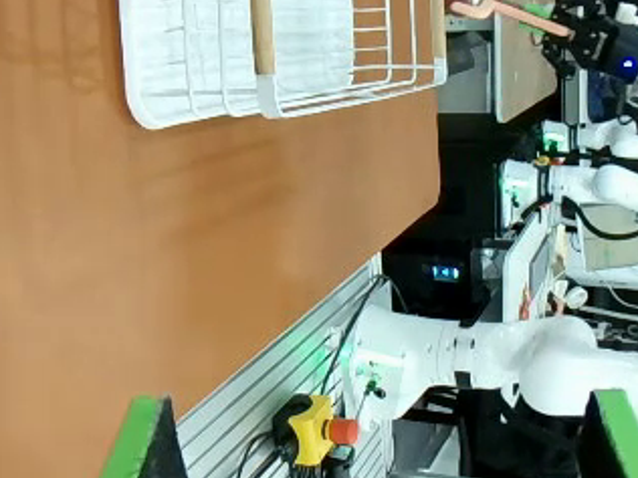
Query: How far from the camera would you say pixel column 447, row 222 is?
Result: 2.50 meters.
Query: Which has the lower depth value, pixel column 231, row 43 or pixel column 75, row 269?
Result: pixel column 75, row 269
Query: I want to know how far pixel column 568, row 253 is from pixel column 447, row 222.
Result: 1.19 meters or so.
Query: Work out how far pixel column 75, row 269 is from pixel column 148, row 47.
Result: Best guess: 0.19 meters.
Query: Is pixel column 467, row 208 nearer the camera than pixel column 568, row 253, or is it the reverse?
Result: That would be pixel column 467, row 208.
